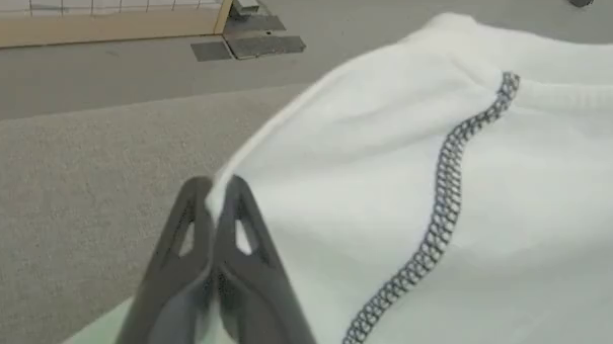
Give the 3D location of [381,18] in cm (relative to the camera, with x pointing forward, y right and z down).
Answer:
(120.6, 17.1, -36.3)

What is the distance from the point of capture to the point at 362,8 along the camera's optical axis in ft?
3.950

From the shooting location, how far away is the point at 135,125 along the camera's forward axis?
1.107ft

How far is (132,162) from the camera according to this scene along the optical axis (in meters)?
0.314

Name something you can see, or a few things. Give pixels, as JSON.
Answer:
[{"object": "cloth", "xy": [566, 265]}]

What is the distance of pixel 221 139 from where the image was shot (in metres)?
0.354

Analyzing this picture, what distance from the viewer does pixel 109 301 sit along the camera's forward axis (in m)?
0.252

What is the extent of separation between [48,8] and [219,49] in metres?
0.328

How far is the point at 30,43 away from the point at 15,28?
38 millimetres

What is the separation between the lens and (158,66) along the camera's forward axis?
0.861 metres

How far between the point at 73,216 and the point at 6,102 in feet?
1.853

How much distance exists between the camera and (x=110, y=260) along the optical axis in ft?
0.870

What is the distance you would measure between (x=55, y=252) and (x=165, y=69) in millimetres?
663

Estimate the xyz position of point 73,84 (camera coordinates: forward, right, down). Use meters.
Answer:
(0.770, -0.388, -0.149)

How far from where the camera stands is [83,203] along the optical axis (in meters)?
0.281
